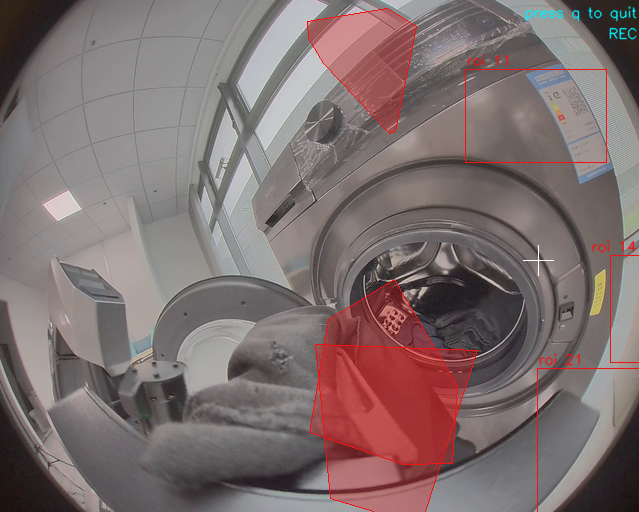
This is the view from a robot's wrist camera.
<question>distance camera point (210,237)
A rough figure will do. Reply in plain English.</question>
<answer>Point (210,237) is at a depth of 289 cm.</answer>
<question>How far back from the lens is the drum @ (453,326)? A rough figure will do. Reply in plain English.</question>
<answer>The distance from the camera to the drum @ (453,326) is 30 cm.</answer>
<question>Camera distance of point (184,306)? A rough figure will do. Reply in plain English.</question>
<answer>From where the picture was taken, point (184,306) is about 28 cm away.</answer>
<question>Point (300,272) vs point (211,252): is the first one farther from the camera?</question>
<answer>no</answer>
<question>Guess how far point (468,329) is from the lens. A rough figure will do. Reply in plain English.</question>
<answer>From the lens, point (468,329) is about 26 cm away.</answer>
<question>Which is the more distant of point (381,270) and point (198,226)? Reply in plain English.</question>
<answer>Between point (381,270) and point (198,226), the greater distance from the camera belongs to point (198,226).</answer>
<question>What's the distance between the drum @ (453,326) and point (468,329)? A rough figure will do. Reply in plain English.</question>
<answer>Taking depth into account, the drum @ (453,326) and point (468,329) are 4 cm apart.</answer>
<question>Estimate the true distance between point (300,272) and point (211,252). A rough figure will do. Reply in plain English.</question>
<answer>The distance from point (300,272) to point (211,252) is 316 cm.</answer>
